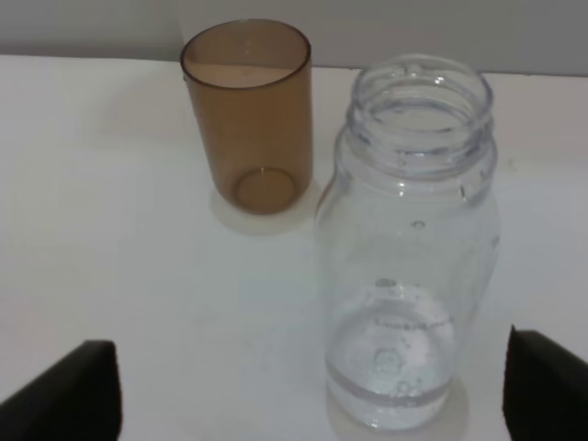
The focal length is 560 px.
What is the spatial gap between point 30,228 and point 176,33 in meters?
0.22

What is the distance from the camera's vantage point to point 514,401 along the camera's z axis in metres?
0.11

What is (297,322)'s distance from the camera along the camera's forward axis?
0.29 metres

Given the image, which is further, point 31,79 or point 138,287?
point 31,79

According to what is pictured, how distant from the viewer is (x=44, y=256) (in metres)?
0.33

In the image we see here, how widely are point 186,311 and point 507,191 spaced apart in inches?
8.43

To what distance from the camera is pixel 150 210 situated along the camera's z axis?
35.4 centimetres

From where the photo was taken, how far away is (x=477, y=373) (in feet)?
0.89

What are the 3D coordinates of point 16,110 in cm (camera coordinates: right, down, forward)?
(-21.2, -8.4, 42.9)

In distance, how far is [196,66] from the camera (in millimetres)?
308

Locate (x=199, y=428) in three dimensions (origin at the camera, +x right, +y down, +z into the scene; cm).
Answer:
(-4.4, 9.5, 25.9)

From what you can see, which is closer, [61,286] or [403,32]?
[61,286]

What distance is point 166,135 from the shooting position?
40.7 cm

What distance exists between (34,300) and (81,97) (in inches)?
7.64

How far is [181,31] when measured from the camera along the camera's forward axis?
1.546 ft

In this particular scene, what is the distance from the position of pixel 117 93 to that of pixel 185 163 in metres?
0.11

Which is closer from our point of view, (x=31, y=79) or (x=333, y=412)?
(x=333, y=412)

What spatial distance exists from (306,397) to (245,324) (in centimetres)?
5.2

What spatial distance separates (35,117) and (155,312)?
21.2 cm

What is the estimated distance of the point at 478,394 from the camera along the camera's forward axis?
0.26m

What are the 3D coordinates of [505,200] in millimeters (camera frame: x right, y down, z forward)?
(132, -13, 356)
